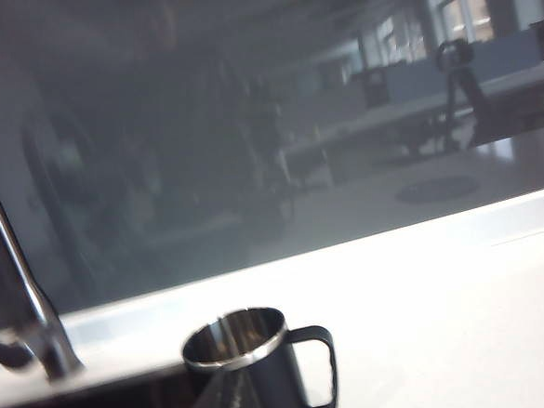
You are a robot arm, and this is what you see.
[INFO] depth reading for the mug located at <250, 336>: 35.6cm.
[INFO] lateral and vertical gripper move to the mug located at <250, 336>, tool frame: Left by 1.4cm, down by 18.7cm.
